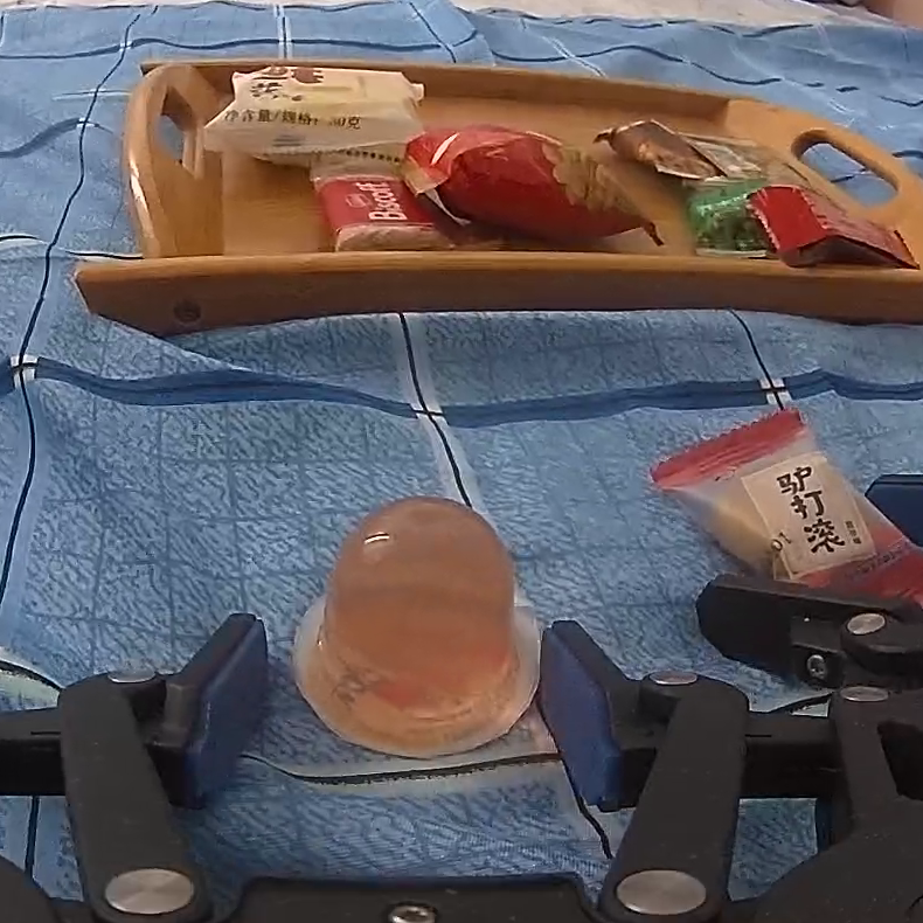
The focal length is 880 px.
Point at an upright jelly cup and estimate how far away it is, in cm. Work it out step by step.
Position in the image: (417, 627)
Opposite edges: (370, 749), (488, 524)
Size in pixels = sqrt((488 - 370)**2 + (749 - 524)**2) = 254 px
Real size ~ 4.4 cm
Depth = focal length * real size / size in pixels = 880 * 4.4 / 254 = 15.2 cm
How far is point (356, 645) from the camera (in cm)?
14.1
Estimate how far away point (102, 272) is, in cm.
23.0
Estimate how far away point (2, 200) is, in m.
0.315
